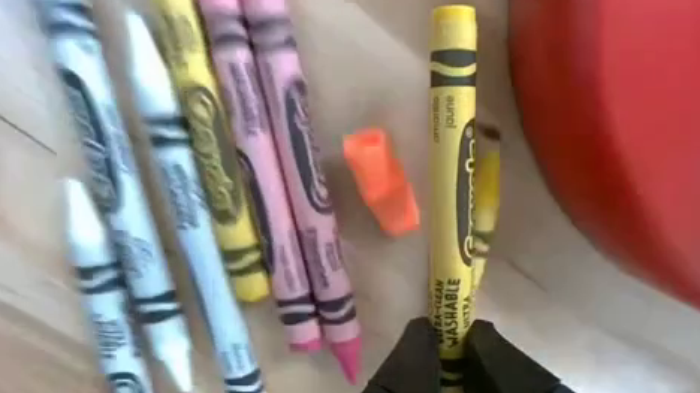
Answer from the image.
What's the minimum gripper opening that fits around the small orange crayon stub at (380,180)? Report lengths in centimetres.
1.1 centimetres wide.
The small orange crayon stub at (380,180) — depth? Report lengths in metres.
I'd say 0.107 metres.
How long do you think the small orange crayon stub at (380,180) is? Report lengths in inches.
Probably 1.0 inches.
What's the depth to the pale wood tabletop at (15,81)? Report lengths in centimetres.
That's 10.1 centimetres.
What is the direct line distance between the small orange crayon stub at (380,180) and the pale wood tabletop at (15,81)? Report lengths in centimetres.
Roughly 7.9 centimetres.
